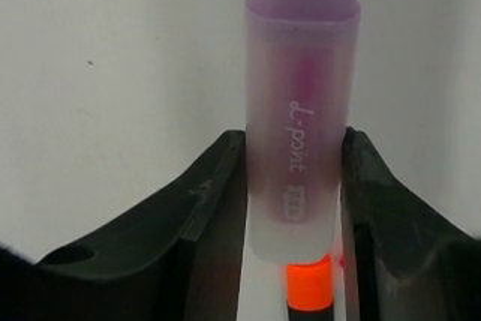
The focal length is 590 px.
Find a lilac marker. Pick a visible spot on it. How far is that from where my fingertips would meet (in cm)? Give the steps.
Where the fingertips would meet: at (292, 145), depth ≈ 14.9 cm
Lilac marker: at (303, 9), depth ≈ 11.1 cm
Forward = object depth - fingertip depth = 11.1 - 14.9 = -3.8 cm
Right of the fingertips ≈ 0.4 cm
Down from the fingertips ≈ -3.0 cm
Distance = sqrt(forward^2 + right^2 + down^2) = sqrt((-3.8)^2 + 0.4^2 + (-3.0)^2) = 4.9 cm
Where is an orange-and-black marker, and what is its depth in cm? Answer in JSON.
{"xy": [309, 287], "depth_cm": 32.7}
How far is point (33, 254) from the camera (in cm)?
33.7
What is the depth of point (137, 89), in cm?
29.4
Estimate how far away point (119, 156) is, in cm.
31.0
